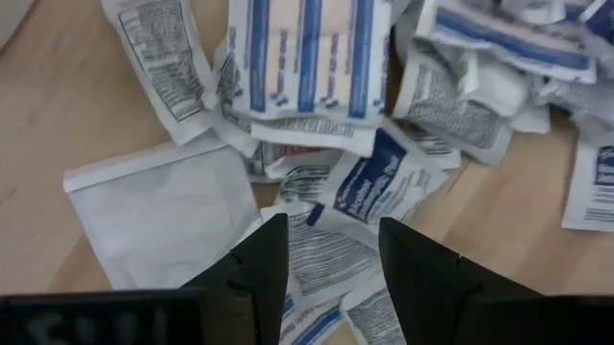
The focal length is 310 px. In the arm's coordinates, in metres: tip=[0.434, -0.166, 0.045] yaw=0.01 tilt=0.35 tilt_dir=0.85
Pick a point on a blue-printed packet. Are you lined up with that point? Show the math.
Blue-printed packet: at (369, 187)
Where the gripper would land: (324, 218)
Offset right in the image ~ 0.019 m
Offset up in the image ~ 0.012 m
Image right, in the arm's axes = (cos(yaw), sin(yaw)) = (cos(0.01), sin(0.01)) = (1.000, 0.010)
Image up, in the arm's axes = (-sin(yaw), cos(yaw)) = (-0.010, 1.000)
Move = offset right * image right + offset up * image up = 0.019 * (1.000, 0.010) + 0.012 * (-0.010, 1.000) = (0.019, 0.012) m
Goal = tip + move = (0.434, -0.166) + (0.019, 0.012) = (0.453, -0.154) m
Length of the move = sqrt(0.019**2 + 0.012**2) = 0.022 m
Lined up (within 0.02 m)? 0.022 >= 0.02, so no
